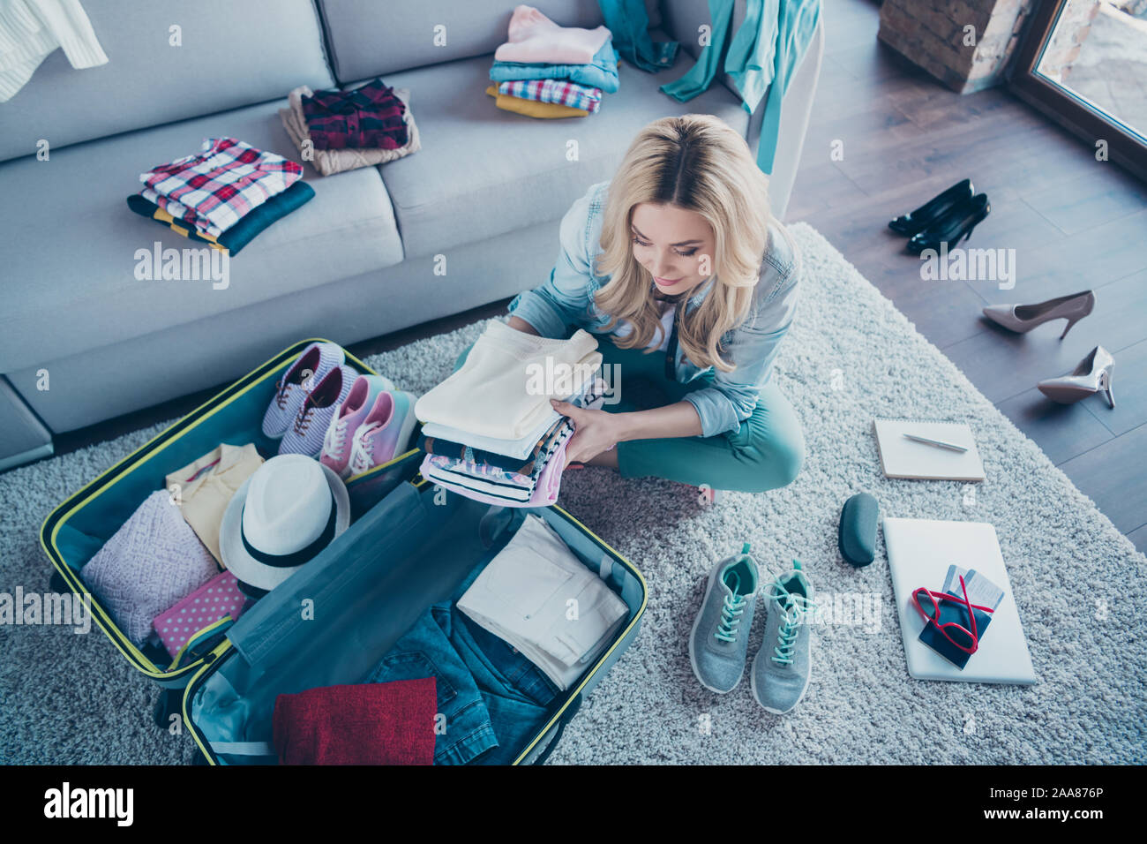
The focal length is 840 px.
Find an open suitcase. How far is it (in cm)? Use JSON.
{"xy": [333, 577], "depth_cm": 117.8}
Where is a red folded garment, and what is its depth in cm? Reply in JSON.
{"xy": [358, 725], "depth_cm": 107.1}
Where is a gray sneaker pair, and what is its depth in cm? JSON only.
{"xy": [738, 622], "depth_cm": 126.6}
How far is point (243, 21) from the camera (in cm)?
147.9
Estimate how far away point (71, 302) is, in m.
1.278
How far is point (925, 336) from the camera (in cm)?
168.9
